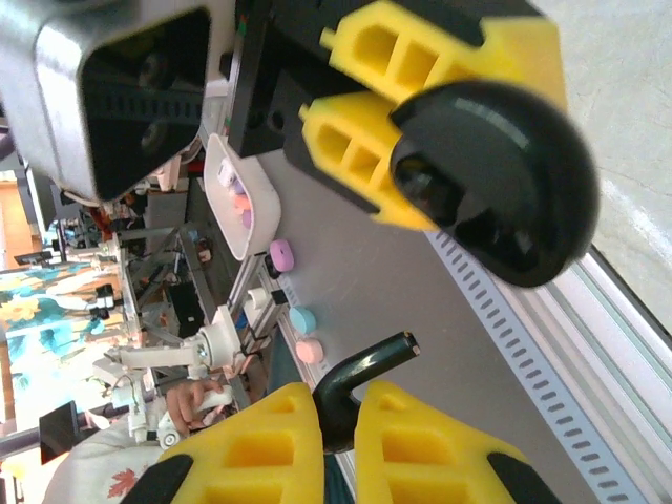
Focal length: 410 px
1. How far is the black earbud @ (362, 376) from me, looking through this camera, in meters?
approximately 0.089 meters
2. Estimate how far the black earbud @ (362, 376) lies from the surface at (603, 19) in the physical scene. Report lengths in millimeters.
approximately 334 millimeters
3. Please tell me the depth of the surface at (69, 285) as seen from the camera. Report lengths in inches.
approximately 128.5 inches
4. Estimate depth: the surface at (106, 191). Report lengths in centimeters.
approximately 9.6 centimeters
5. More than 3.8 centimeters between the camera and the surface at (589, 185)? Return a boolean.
true
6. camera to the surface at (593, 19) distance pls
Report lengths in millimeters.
approximately 295 millimeters
